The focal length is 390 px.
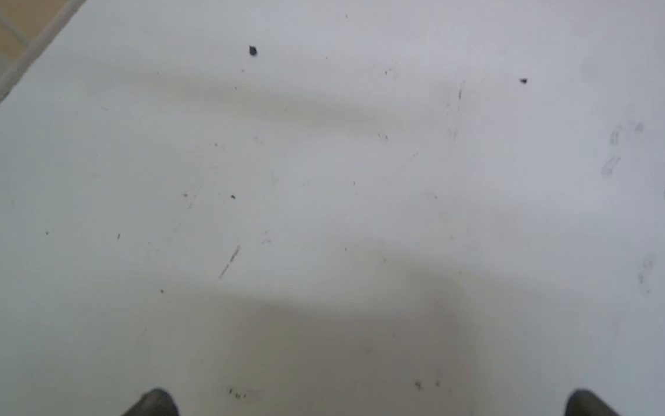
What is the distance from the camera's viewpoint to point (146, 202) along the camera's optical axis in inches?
6.96

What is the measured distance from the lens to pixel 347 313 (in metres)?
0.146

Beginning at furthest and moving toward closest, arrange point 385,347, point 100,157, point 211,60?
point 211,60 → point 100,157 → point 385,347

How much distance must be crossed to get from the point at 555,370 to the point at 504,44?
0.150 meters

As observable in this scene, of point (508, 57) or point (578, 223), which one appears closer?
point (578, 223)

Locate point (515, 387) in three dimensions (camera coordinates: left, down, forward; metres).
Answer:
(-0.062, 0.056, 0.128)

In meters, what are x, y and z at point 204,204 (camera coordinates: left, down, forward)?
(0.053, -0.002, 0.173)

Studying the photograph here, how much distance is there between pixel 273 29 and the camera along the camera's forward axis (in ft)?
0.714

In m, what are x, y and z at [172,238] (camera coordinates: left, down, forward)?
(0.064, 0.011, 0.167)

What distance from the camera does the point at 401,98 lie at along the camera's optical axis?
0.187 metres

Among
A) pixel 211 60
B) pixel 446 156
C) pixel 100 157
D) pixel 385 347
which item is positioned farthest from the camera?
pixel 211 60

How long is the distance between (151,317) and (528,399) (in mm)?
136

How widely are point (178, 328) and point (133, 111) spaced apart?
107 mm

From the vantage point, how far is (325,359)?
0.459 ft

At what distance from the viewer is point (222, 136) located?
18.8 cm

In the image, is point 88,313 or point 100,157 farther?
point 100,157

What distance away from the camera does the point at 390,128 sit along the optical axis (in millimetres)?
180

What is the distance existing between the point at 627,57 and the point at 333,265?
0.587 feet

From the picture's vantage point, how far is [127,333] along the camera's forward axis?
15.3 centimetres

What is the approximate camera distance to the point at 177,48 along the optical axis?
0.714 feet

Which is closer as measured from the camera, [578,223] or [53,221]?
[578,223]

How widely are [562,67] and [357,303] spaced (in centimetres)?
15.1

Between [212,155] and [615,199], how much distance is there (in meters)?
0.176
